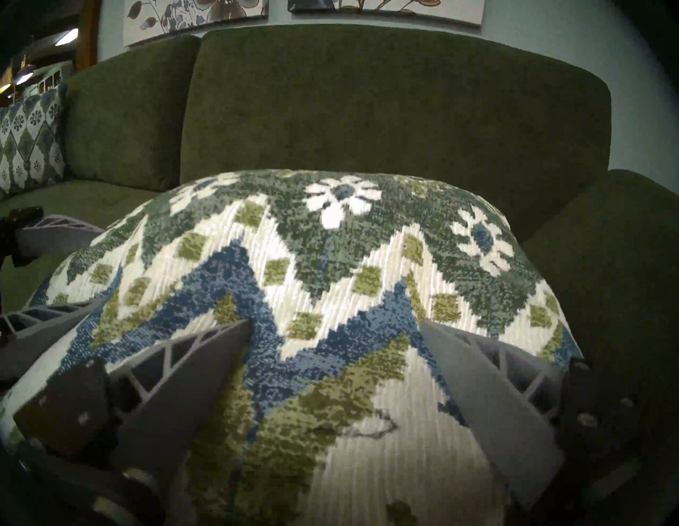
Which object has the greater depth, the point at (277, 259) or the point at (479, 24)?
The point at (479, 24).
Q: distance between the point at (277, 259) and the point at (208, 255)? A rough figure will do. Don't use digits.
Three centimetres.
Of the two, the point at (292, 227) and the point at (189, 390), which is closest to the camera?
The point at (189, 390).
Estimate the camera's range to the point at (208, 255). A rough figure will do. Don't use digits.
Eleven centimetres.
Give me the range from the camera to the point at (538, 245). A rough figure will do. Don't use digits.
Thirty-five centimetres.
